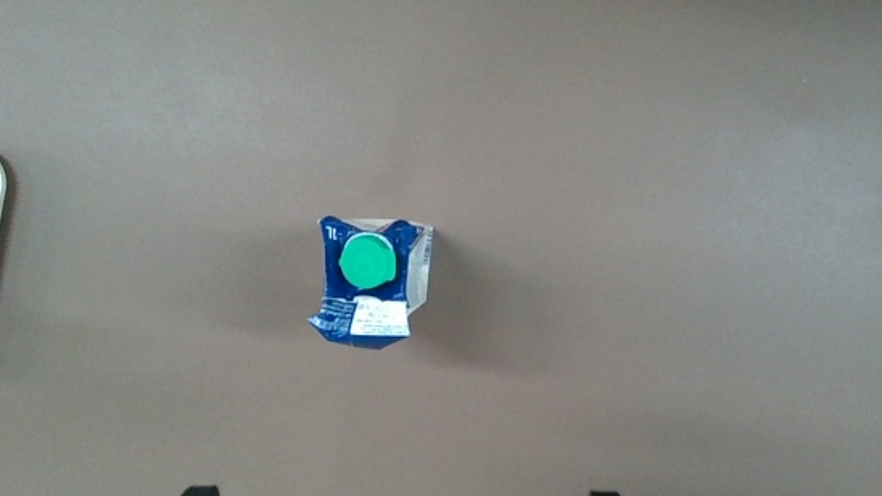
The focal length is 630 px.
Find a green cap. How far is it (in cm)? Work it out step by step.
Pixel: (367, 260)
Opposite edges: (358, 233), (376, 285)
Span in pixels = √((376 - 358)² + (285 - 233)²) = 55 px
True span ≈ 3.3 cm
Depth = focal length × true span / span in pixels = 630 × 3.3 / 55 = 37.8 cm
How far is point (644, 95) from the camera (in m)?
0.556
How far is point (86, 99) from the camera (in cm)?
56.4
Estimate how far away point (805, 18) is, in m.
0.548
